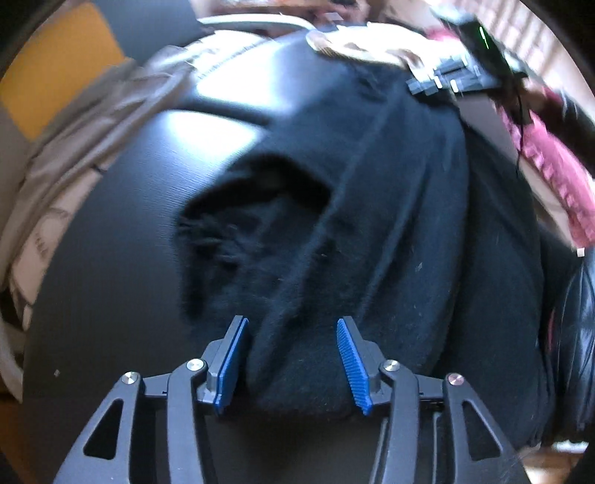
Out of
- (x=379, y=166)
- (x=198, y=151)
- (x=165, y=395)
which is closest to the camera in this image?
(x=165, y=395)

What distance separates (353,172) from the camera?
6.31 inches

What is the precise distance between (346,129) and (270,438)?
0.866 ft

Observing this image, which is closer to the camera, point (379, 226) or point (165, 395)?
point (165, 395)

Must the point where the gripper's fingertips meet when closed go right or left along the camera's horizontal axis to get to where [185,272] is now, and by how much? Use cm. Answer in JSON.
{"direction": "left", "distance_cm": 7.7}

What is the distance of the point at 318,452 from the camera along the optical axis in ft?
0.402

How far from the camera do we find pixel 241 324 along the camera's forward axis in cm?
11.3

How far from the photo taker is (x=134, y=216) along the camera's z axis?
179 mm

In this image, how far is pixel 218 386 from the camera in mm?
68

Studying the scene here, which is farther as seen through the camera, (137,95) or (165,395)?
(137,95)

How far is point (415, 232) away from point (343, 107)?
15.6 centimetres

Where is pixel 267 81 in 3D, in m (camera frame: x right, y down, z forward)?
(-0.035, -0.250, 0.253)

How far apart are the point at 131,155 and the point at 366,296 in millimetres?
291

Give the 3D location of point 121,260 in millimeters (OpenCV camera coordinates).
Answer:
(-153, 2, 164)

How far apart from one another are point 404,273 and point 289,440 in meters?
0.144

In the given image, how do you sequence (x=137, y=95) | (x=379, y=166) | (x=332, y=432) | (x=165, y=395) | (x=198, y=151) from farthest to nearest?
1. (x=137, y=95)
2. (x=198, y=151)
3. (x=379, y=166)
4. (x=332, y=432)
5. (x=165, y=395)

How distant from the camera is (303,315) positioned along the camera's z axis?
0.134m

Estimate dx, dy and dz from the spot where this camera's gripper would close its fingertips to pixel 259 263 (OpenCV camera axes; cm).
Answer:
(-2.2, -3.2, 2.2)

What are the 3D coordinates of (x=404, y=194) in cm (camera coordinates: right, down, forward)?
(8.8, -5.1, 16.0)

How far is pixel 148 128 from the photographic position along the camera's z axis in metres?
0.221

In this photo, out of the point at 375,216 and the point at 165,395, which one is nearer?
the point at 165,395

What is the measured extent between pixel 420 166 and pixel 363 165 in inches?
2.34

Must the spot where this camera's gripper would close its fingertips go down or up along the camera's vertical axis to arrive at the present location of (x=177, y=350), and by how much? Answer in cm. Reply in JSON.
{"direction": "down", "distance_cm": 3.3}

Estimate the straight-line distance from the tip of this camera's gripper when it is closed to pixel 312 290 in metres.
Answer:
0.022

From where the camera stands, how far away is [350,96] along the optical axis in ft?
0.696

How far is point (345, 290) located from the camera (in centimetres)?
14.1

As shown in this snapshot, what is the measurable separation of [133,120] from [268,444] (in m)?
0.594
